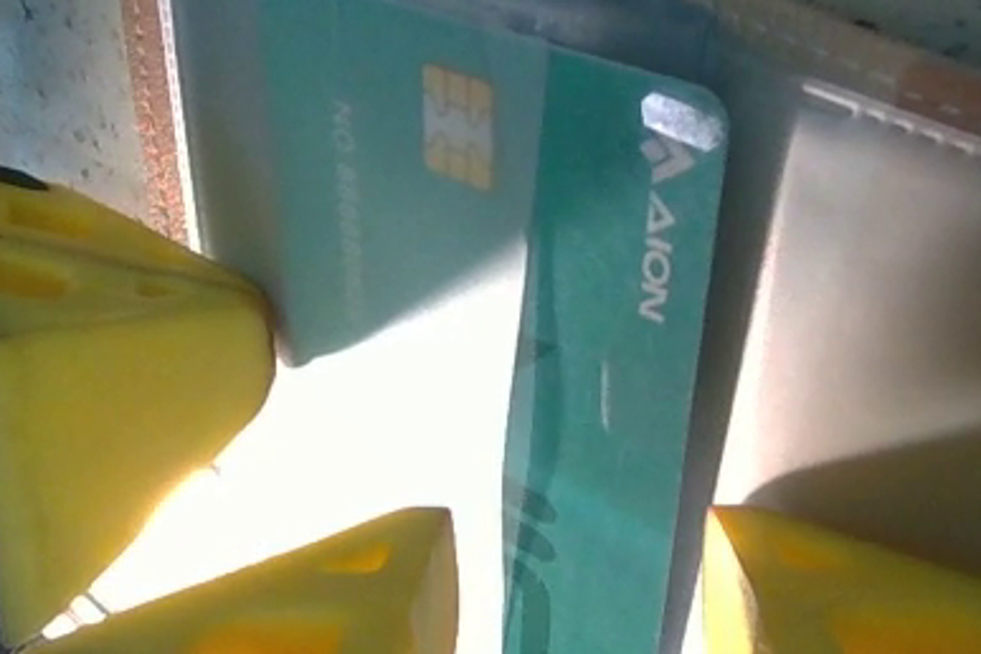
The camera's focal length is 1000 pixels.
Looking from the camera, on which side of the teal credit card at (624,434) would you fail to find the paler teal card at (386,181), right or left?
right

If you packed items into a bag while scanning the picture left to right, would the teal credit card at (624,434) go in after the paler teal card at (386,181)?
yes

